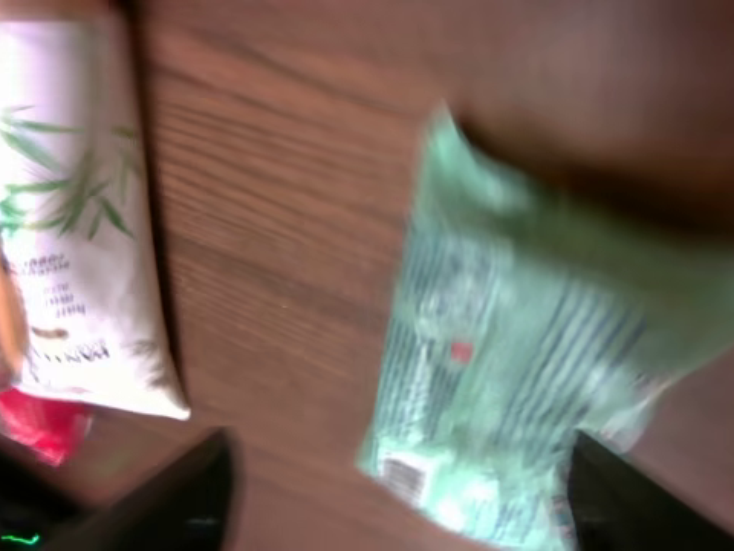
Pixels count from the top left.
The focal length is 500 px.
Moving the white packet @ (29, 77) over to the mint-green packet @ (560, 311) requires a horizontal shift in the frame to the right.
In this shot, the vertical image direction of the mint-green packet @ (560, 311) with respect to the white packet @ (29, 77) is down.
